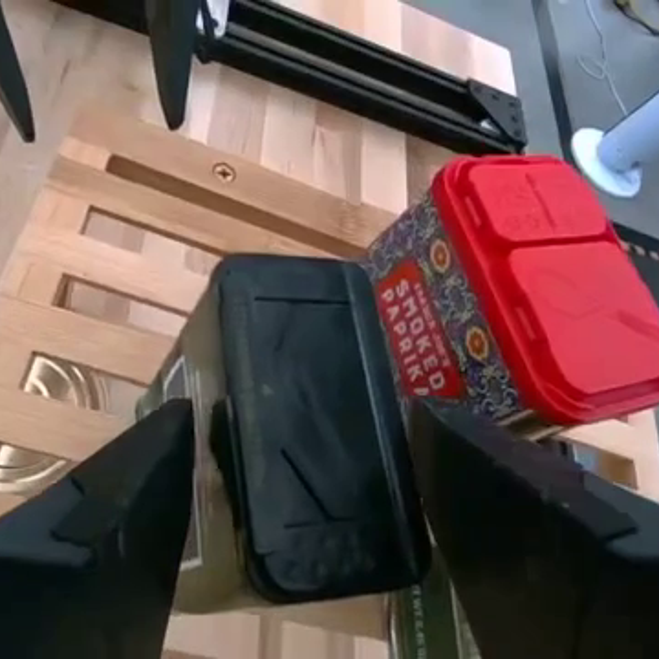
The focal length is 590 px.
Prompt: Which way should the gripper drift, left or right, to steer clear of the red tin near (522,301)?
(A) left
(B) right
Response: A

Prompt: If the red tin near (522,301) were nudged away from the picture's centre line, which way would it travel, right or left?
(A) left
(B) right
Response: B

